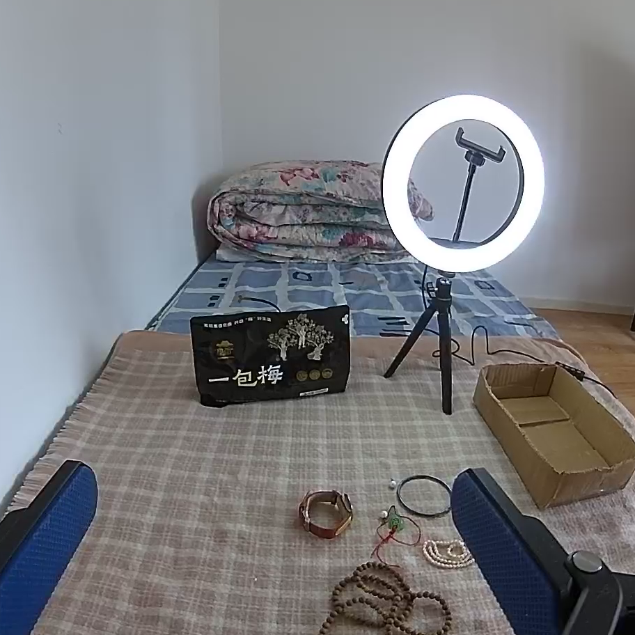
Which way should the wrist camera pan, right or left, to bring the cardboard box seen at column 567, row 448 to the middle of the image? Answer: Right
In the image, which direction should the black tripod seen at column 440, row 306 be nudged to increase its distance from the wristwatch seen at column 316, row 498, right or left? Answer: Right
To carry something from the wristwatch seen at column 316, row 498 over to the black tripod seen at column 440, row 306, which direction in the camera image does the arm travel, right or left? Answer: Right
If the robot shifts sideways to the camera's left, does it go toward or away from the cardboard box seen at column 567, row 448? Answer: Away from
